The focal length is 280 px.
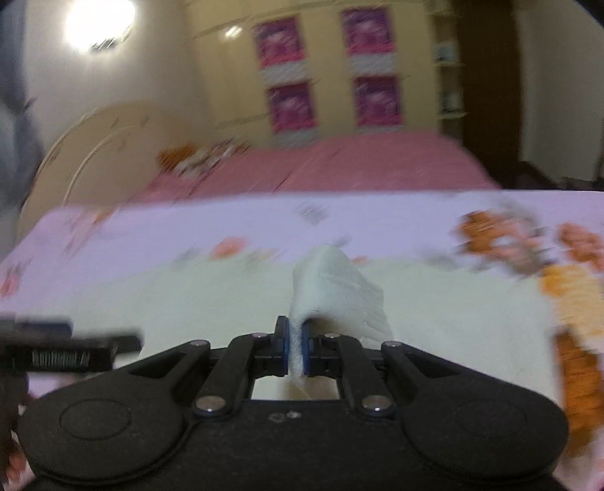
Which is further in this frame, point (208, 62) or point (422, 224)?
point (208, 62)

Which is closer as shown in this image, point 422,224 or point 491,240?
point 491,240

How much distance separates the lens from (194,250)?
39.0 centimetres

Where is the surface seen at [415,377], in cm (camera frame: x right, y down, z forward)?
(3.2, 3.2, 6.6)

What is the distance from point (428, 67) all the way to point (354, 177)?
5.306 ft

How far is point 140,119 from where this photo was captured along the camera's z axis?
148.5 centimetres

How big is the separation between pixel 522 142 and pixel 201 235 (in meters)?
3.450

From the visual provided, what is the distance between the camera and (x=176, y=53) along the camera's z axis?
174.3 cm

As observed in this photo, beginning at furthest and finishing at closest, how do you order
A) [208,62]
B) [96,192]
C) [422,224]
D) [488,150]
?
[488,150] → [208,62] → [96,192] → [422,224]

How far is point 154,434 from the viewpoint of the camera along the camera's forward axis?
0.137 feet

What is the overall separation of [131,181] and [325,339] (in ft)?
5.915

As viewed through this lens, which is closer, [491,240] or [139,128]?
[491,240]

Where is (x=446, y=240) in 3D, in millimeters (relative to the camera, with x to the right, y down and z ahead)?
(185, -21, 310)

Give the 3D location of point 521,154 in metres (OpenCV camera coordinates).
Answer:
(2.572, -1.178, 2.257)

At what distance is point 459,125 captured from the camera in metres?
2.283

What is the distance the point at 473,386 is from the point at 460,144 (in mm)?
3121

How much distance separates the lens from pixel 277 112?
89.08 inches

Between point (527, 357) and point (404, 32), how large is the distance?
8.091ft

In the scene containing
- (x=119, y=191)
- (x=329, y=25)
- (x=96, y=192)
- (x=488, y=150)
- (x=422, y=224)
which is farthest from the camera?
(x=488, y=150)

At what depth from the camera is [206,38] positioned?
1869 mm

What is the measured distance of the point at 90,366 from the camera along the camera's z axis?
0.441ft

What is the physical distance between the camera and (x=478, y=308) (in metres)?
0.213

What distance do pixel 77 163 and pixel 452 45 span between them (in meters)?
3.127
